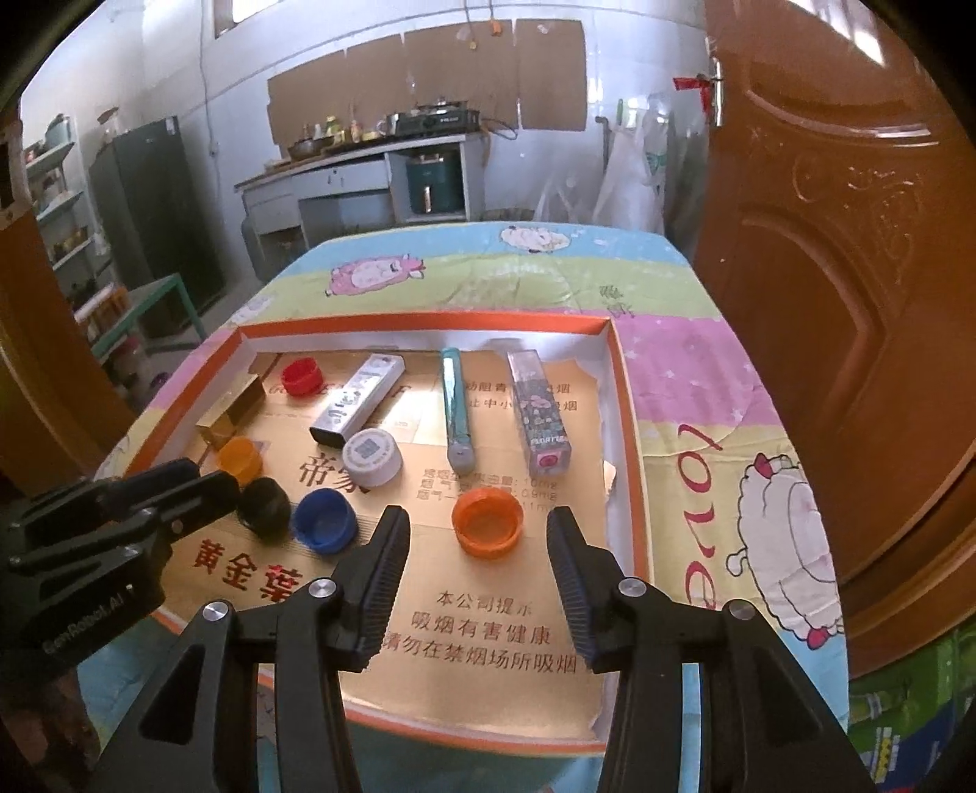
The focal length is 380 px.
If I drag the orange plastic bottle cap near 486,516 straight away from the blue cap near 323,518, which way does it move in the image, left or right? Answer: Right.
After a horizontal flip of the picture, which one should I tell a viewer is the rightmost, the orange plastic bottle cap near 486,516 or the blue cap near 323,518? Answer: The blue cap.
